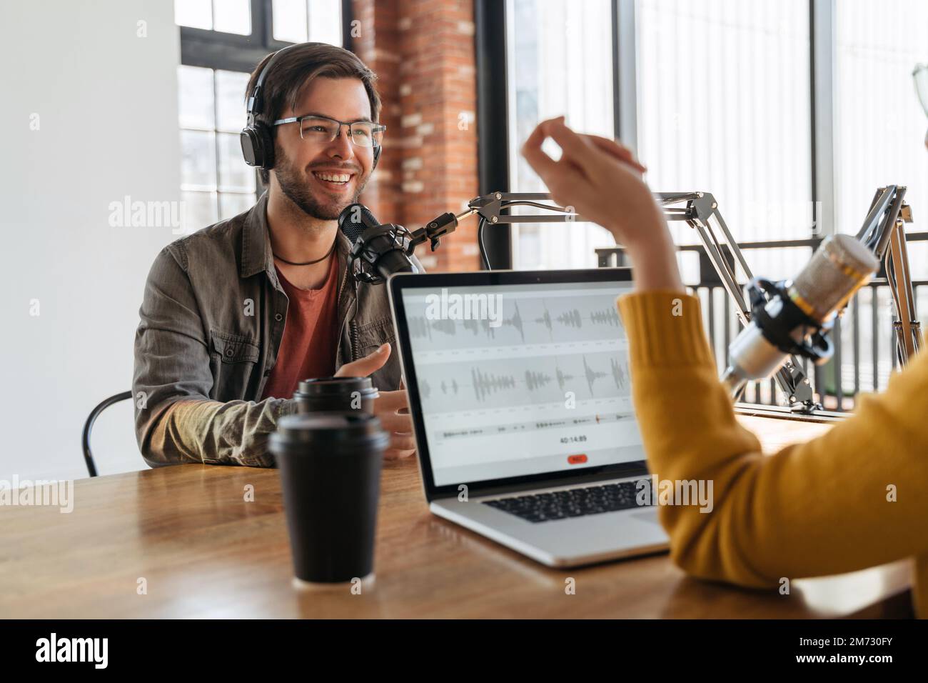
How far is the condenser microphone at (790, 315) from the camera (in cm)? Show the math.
Opposite edges: (728, 356), (877, 270)
Actual span parallel to the image plane ~ 13.8 cm
Span in the image = sqrt((877 - 728)**2 + (356 - 270)**2) = 172 px
Focal length ~ 880 px
Depth = focal length * actual span / span in the image = 880 * 13.8 / 172 = 70.6 cm
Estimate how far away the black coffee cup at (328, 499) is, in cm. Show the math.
Opposite edges: (328, 413), (328, 585)
Actual span parallel to the image plane ~ 13.2 cm
Span in the image = 585 - 413 = 172 px
Depth = focal length * actual span / span in the image = 880 * 13.2 / 172 = 67.5 cm
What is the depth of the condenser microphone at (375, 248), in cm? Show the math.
Opposite edges: (357, 203), (381, 282)
Actual span parallel to the image plane ~ 10.4 cm
Span in the image = sqrt((381 - 357)**2 + (282 - 203)**2) = 83 px
Depth = focal length * actual span / span in the image = 880 * 10.4 / 83 = 110.3 cm
